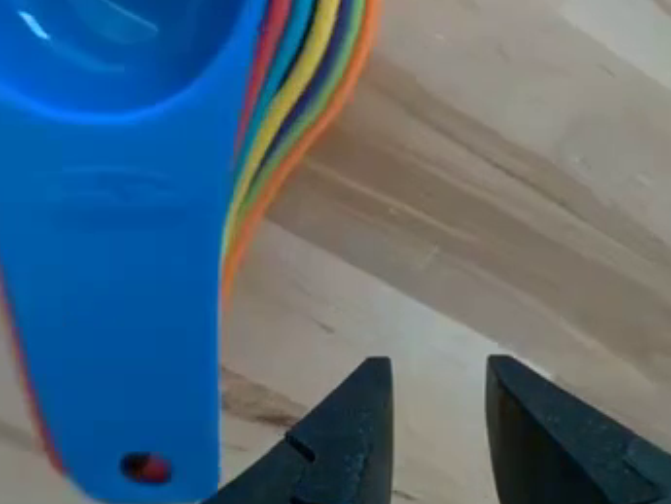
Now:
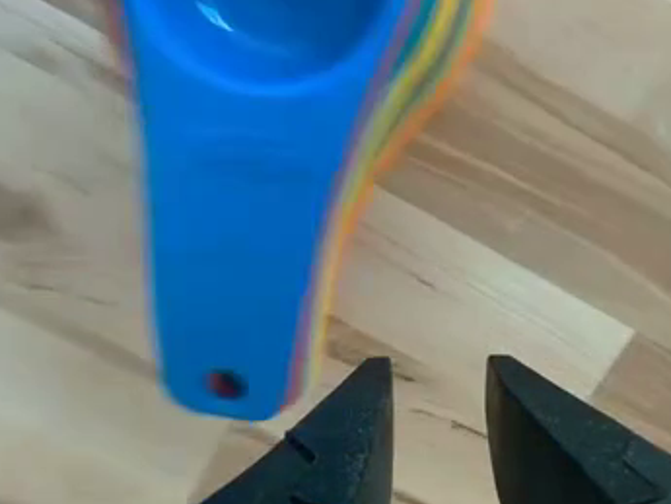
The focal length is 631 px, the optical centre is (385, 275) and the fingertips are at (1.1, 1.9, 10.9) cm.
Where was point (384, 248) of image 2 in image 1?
[276, 289]
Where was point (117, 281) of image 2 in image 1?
out of view
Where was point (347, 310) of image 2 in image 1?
[238, 360]
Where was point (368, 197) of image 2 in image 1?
[253, 231]
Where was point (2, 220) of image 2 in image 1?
out of view
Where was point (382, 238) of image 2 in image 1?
[273, 278]
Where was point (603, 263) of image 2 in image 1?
[518, 303]
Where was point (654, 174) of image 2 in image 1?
[569, 209]
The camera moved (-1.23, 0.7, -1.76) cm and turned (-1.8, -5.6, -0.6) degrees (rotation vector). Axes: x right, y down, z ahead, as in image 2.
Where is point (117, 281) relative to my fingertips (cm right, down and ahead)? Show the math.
In image 1: out of view, so can't triangulate
Depth: about 20.6 cm
Right of the camera = (x - centre x) * depth / focal length = (117 - 385) * 20.6 / 631 = -8.7 cm
Down from the camera = (y - centre y) * depth / focal length = (281 - 275) * 20.6 / 631 = 0.2 cm
From the fingertips = (right, down, depth) - fingertips = (-8.7, 0.2, 20.6) - (1.1, 1.9, 10.9) = (-9.8, -1.7, 9.7) cm
Between the fingers? no
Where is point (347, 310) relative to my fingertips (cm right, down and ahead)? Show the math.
In image 1: (238, 360)
Lens distortion: small
With the camera's turn undone = (238, 360) rotated by (1.8, 5.6, 0.6) degrees = (301, 337)
Disparity in x = 301 - 347 = -46 px
Pixels from centre = 301 - 385 = -84 px
Depth = (focal length * move right - pixels from centre * move ahead) / disparity = (631 * (-1.23) - (-84) * (-1.76)) / (-46) = (-776.13 - 147.84) / (-46) = -923.97 / (-46) = 20.1 cm
Right of the camera = (x - centre x) * depth / focal length = (347 - 385) * 20.1 / 631 = -1.2 cm
Down from the camera = (y - centre y) * depth / focal length = (310 - 275) * 20.1 / 631 = 1.1 cm
From the fingertips = (right, down, depth) - fingertips = (-1.2, 1.1, 20.1) - (1.1, 1.9, 10.9) = (-2.3, -0.8, 9.2) cm
Between the fingers? no
